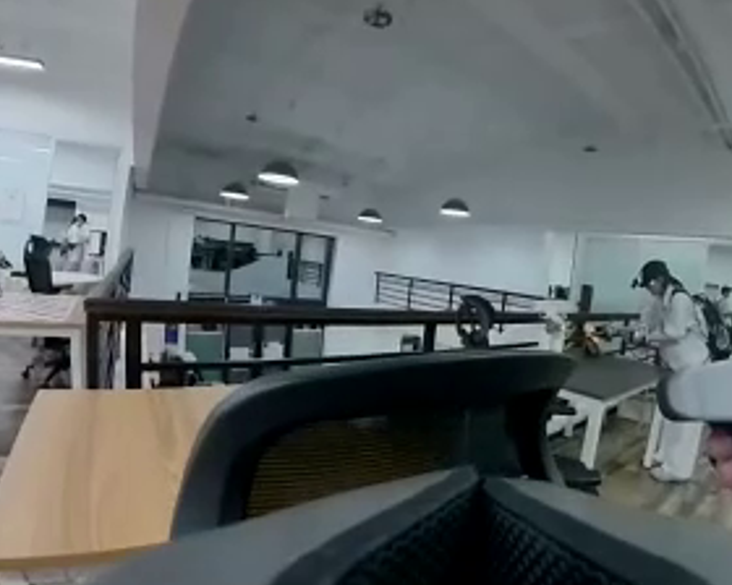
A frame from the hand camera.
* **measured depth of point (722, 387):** 12.2 centimeters
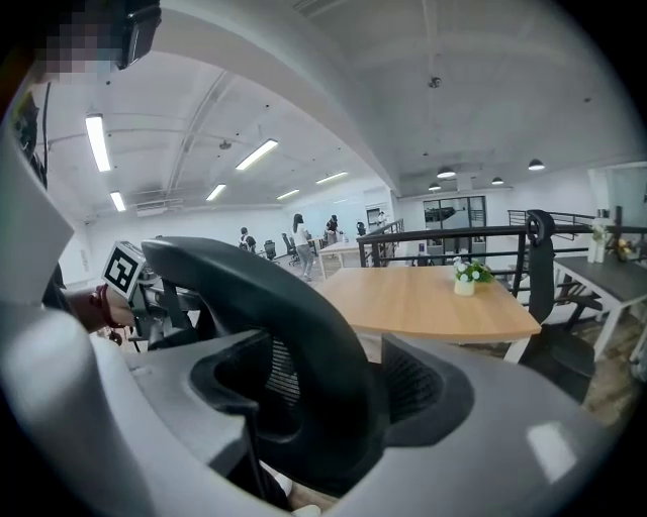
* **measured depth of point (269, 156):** 401.1 centimeters
